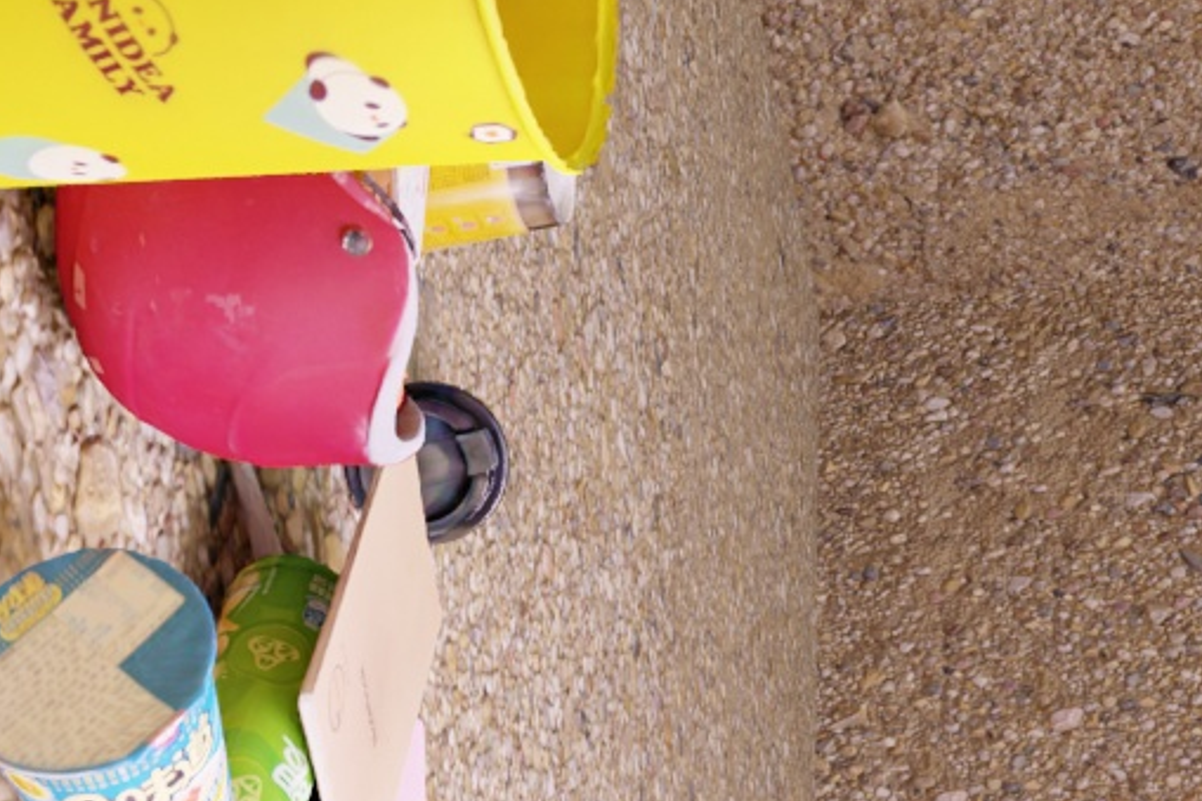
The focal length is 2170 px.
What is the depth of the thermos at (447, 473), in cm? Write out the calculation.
Edges: (450, 384), (364, 504)
Real size parallel to the image plane ≈ 8.6 cm
Apparent size = √((450 - 364)² + (504 - 384)²) = 148 px
Distance = focal length × real size / apparent size = 2170 × 8.6 / 148 = 126.1 cm
